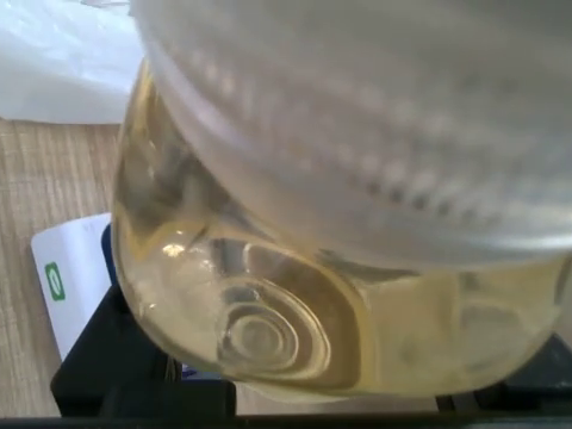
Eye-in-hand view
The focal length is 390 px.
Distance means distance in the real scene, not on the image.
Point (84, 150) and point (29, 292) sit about 3 inches from each other.
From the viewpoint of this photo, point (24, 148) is 7 inches away.
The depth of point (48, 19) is 6 inches.
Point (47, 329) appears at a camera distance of 7 inches.
